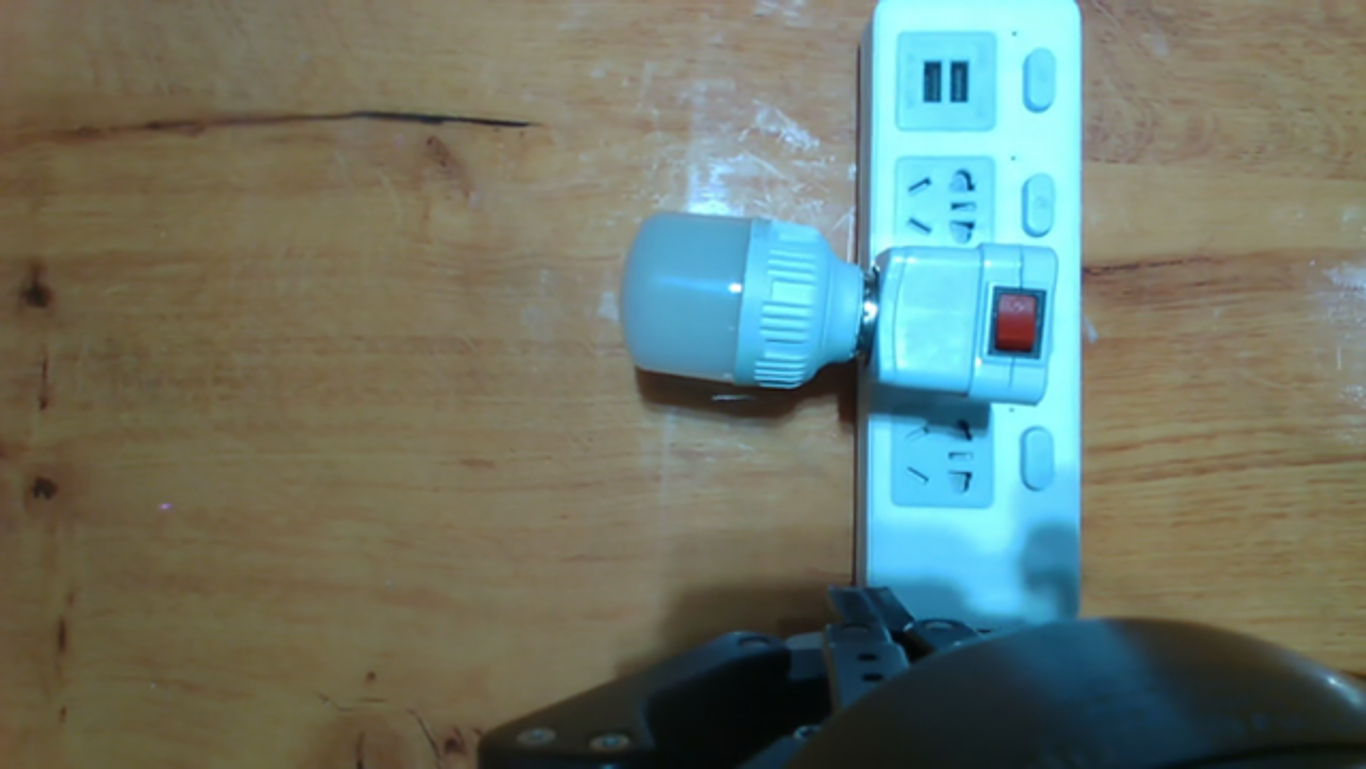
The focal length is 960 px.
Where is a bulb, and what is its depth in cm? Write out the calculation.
Position in the image: (737, 302)
Edges: (621, 290), (874, 313)
Size in the image = √((874 - 621)² + (313 - 290)²) = 254 px
Actual size ≈ 7.3 cm
Depth = focal length × actual size / size in the image = 960 × 7.3 / 254 = 27.6 cm
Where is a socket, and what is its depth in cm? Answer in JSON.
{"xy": [963, 97], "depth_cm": 32.4}
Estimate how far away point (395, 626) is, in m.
0.356
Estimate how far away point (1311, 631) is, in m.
0.347
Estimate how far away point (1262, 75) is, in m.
0.352
